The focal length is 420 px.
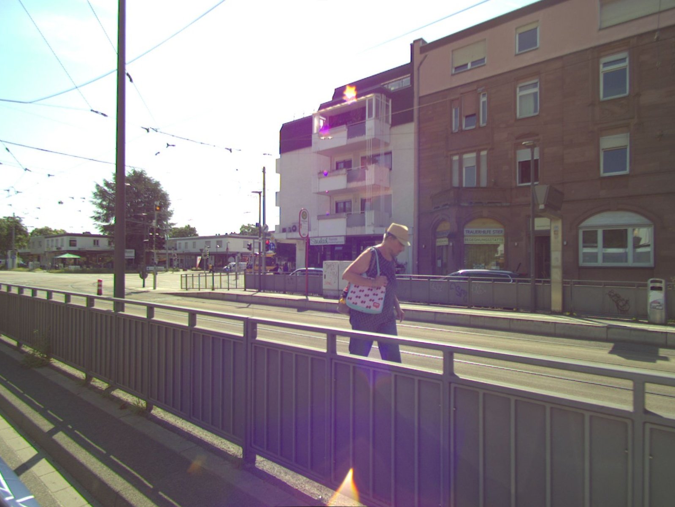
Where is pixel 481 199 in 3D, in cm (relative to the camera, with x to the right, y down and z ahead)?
(750, -274, 2228)

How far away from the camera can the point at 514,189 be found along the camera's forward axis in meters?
22.0

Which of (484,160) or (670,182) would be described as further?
(484,160)

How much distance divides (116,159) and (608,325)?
973cm

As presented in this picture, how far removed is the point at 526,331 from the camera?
1016 centimetres

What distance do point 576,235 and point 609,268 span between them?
196 cm

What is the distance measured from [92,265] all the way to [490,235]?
77.6 meters

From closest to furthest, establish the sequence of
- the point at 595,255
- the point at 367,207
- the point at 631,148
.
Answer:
the point at 595,255 → the point at 631,148 → the point at 367,207

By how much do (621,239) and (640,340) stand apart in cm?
1260

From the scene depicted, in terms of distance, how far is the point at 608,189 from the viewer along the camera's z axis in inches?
764

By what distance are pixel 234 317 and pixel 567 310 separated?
9452mm

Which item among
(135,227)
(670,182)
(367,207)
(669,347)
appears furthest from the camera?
(135,227)

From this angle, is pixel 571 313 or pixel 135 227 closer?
pixel 571 313

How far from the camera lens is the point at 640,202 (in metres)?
18.6

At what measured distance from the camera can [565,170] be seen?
67.4 ft

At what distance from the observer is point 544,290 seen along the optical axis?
39.5 feet

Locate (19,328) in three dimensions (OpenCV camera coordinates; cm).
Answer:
(-495, 113, 641)

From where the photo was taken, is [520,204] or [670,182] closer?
[670,182]

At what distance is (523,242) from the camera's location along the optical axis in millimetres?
21686

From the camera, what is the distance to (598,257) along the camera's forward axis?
19.8 metres

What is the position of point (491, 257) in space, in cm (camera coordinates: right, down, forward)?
(823, 18, 2286)

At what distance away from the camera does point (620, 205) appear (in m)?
19.1

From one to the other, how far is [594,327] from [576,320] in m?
0.69
